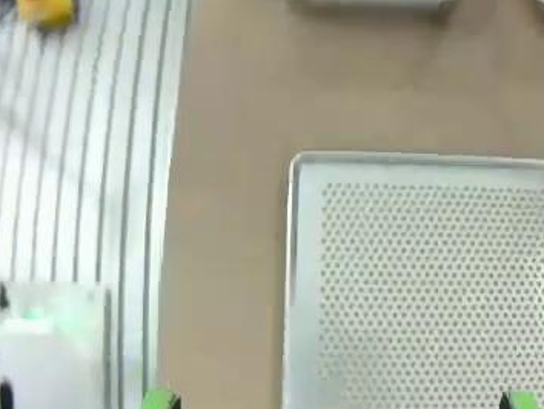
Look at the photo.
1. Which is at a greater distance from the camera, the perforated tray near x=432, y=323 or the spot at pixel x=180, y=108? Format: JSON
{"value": "spot at pixel x=180, y=108"}
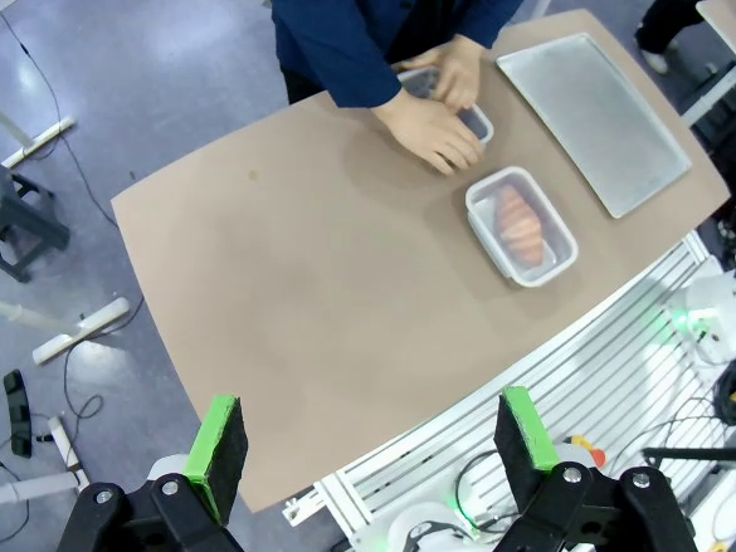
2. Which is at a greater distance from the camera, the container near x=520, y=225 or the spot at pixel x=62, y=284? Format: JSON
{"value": "spot at pixel x=62, y=284"}
